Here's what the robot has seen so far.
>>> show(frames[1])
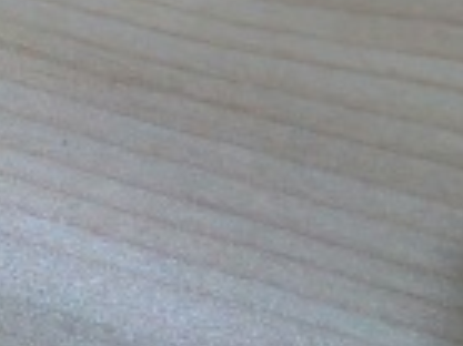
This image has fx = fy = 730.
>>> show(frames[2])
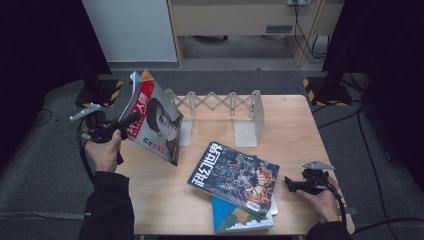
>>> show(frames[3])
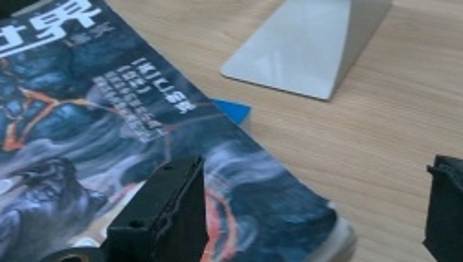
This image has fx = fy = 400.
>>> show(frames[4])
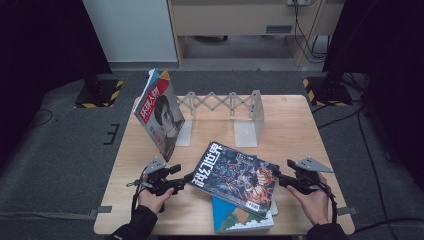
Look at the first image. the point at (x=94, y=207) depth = 10 cm
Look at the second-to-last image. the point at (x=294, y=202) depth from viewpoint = 13 cm
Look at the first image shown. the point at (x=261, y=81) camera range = 11 cm
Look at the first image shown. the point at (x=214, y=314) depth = 10 cm
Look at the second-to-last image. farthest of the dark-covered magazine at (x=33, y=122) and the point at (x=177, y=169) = The dark-covered magazine at (x=33, y=122)
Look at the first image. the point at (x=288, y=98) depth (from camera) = 11 cm
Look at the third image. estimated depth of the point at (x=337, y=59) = 27 cm
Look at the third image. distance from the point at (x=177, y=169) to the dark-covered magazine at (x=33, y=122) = 13 cm
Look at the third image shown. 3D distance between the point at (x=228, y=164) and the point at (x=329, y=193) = 7 cm
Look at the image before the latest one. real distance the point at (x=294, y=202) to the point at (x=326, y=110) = 12 cm
